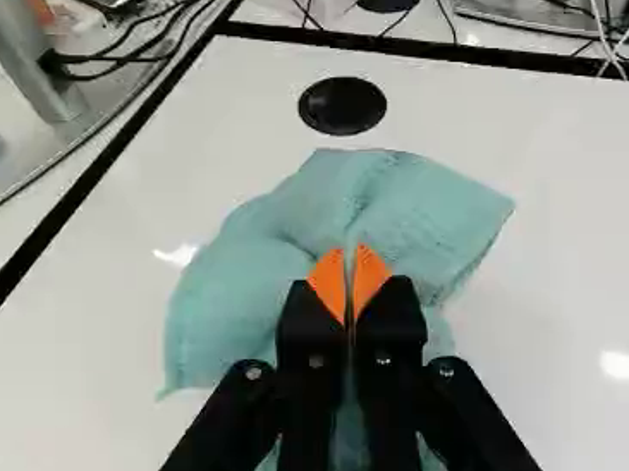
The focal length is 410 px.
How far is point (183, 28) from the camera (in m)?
0.582
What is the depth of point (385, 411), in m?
0.111
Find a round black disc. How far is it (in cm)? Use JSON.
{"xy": [342, 103], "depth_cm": 40.4}
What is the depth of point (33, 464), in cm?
22.1
